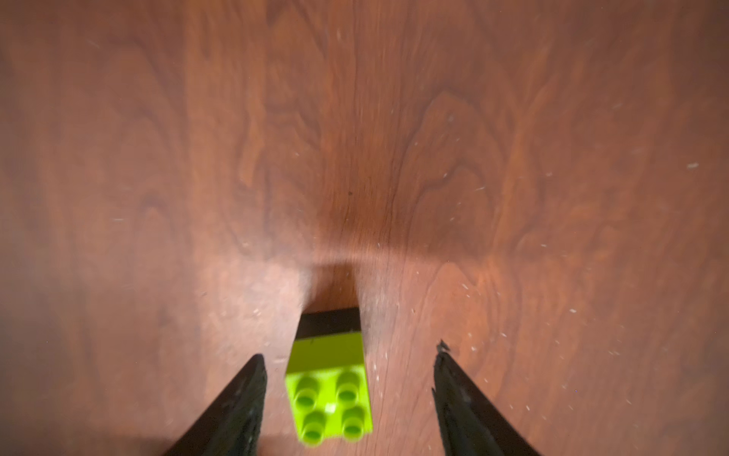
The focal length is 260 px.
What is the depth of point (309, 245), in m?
0.12
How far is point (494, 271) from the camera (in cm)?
13.1
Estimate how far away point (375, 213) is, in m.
0.12
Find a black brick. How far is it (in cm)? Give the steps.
Pixel: (328, 323)
Edge pixels: (297, 327), (359, 318)
Apparent span = √((359 - 297)² + (327 - 318)²) = 63 px
True span ≈ 3.1 cm
Depth = focal length · true span / apparent span = 260 · 3.1 / 63 = 12.8 cm
